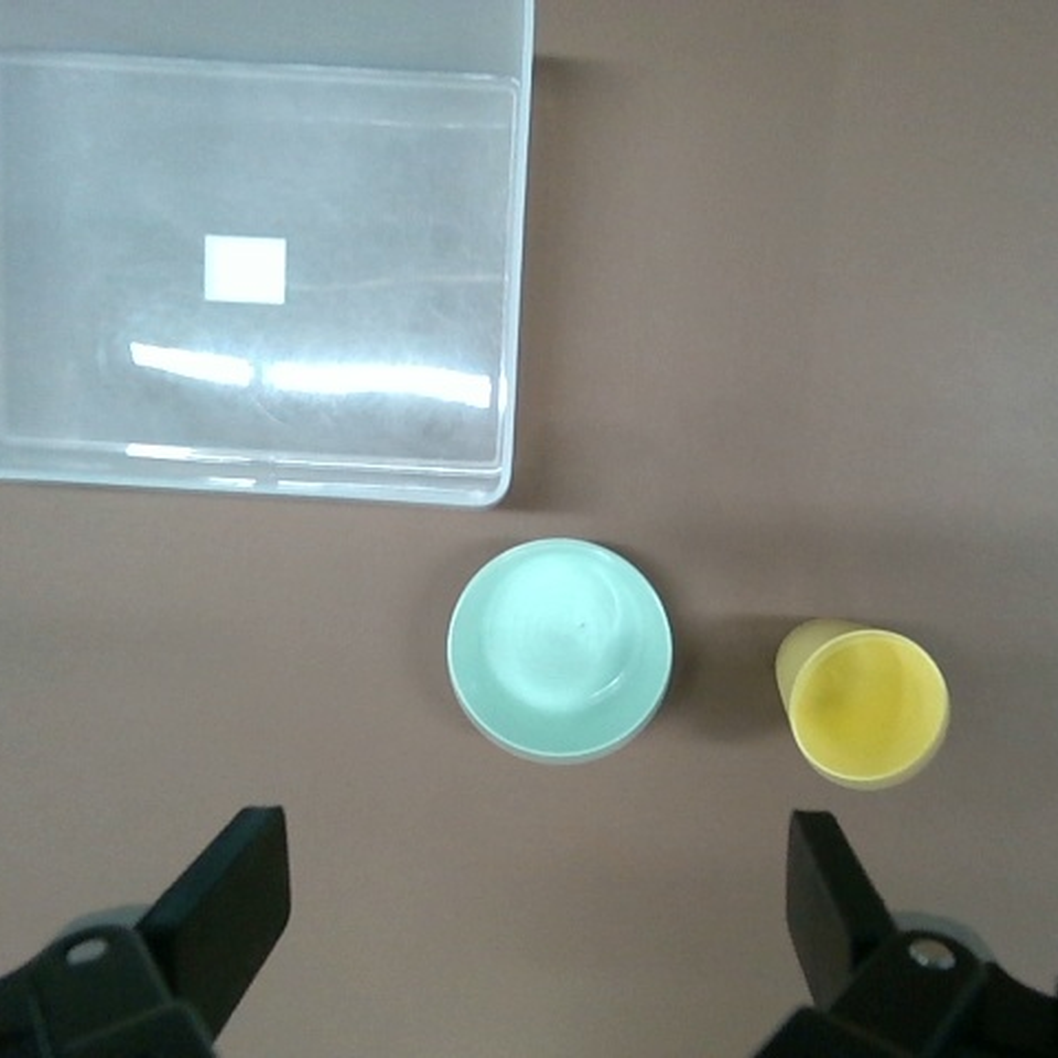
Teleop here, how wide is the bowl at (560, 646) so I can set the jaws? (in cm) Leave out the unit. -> 12.6
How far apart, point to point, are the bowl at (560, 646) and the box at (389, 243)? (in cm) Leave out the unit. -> 24.7
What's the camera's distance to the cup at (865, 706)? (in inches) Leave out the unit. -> 18.9
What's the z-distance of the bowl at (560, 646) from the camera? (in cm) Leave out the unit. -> 49.5
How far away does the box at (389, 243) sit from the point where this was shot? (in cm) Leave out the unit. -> 47.3
